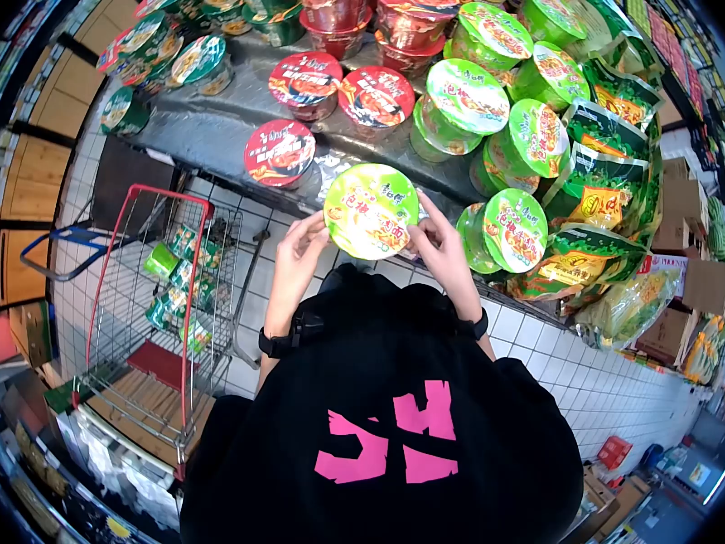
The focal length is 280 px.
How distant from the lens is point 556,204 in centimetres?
40.1

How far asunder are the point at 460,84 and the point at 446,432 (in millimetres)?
437

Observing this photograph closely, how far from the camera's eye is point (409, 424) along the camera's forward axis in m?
0.233

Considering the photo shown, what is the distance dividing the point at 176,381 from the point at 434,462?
92.3 cm

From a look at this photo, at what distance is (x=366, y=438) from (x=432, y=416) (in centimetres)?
6.4

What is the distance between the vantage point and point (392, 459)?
19.9cm

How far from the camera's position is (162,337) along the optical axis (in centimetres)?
94.0

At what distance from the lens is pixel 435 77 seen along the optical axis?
32.2cm

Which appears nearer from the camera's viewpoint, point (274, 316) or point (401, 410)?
point (401, 410)

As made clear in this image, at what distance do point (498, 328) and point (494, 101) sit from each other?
154.9cm

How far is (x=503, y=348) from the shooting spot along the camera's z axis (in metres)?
1.614

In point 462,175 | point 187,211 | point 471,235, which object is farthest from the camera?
point 187,211

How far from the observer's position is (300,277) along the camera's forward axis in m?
0.339

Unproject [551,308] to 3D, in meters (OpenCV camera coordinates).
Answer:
(0.520, 0.103, 0.636)

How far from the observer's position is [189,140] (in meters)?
0.541

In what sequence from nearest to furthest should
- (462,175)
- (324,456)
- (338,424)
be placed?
(324,456) → (338,424) → (462,175)

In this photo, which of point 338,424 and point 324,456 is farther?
point 338,424

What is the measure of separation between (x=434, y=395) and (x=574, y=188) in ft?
1.309

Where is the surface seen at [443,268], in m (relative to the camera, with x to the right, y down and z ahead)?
(0.104, -0.005, 0.350)

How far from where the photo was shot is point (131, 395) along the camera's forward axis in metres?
0.613

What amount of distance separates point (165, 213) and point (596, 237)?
174.7cm

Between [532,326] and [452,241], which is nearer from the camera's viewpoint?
[452,241]

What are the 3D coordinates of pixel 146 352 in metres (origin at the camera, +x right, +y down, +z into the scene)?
(-0.843, 0.318, 0.814)
